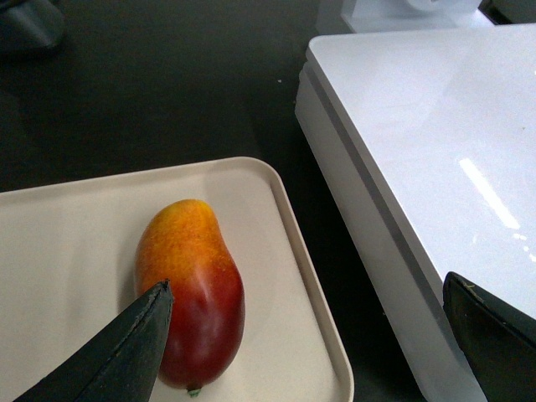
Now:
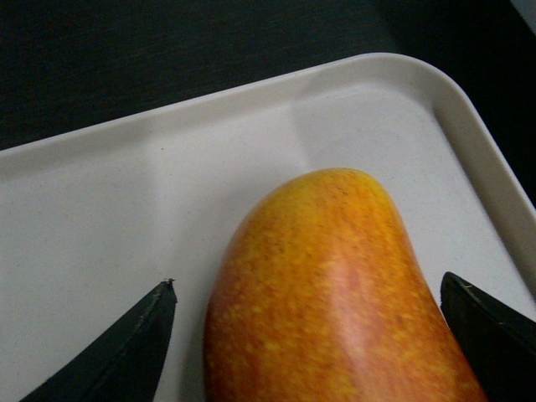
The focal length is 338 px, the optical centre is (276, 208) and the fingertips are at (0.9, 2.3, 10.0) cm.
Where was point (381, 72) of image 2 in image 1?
[247, 165]
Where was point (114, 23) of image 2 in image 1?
[122, 131]
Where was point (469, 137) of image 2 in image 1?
[281, 197]
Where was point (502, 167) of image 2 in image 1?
[290, 211]
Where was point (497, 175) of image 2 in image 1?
[288, 214]
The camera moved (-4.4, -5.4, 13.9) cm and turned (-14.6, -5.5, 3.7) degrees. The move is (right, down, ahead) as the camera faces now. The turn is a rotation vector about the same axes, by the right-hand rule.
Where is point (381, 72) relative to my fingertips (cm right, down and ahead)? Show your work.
In image 1: (247, 165)
Lens distortion: small
With the camera's turn undone = (247, 165) rotated by (14.6, 5.5, -3.7) degrees = (273, 74)
Parallax in x = 273 - 381 = -108 px
Pixels from centre = 273 - 276 = -3 px
Depth = (focal length * move right - pixels from centre * move ahead) / parallax = (338 * (-4.4) - (-3) * 13.9) / (-108) = (-1487.2 - (-41.7)) / (-108) = -1445.5 / (-108) = 13.4 cm
Right of the camera = (x - centre x) * depth / focal length = (381 - 276) * 13.4 / 338 = 4.2 cm
Down from the camera = (y - centre y) * depth / focal length = (72 - 208) * 13.4 / 338 = -5.4 cm
Offset = (right, down, depth) - fingertips = (4.2, -5.4, 13.4) - (0.9, 2.3, 10.0) = (3.3, -7.7, 3.4) cm
Would closing now pinch that exact spot? no
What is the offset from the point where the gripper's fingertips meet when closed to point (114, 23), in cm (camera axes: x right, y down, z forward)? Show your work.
In image 1: (122, 131)
Lens distortion: small
With the camera's turn undone = (122, 131) rotated by (14.6, 5.5, -3.7) degrees = (140, 48)
Parallax in x = 140 - 114 = 26 px
Pixels from centre = 140 - 276 = -136 px
Depth = (focal length * move right - pixels from centre * move ahead) / parallax = (338 * (-4.4) - (-136) * 13.9) / 26 = (-1487.2 - (-1890.4)) / 26 = 403.2 / 26 = 15.5 cm
Right of the camera = (x - centre x) * depth / focal length = (114 - 276) * 15.5 / 338 = -7.4 cm
Down from the camera = (y - centre y) * depth / focal length = (23 - 208) * 15.5 / 338 = -8.5 cm
Offset = (right, down, depth) - fingertips = (-7.4, -8.5, 15.5) - (0.9, 2.3, 10.0) = (-8.3, -10.8, 5.5) cm
Would closing now pinch that exact spot? no
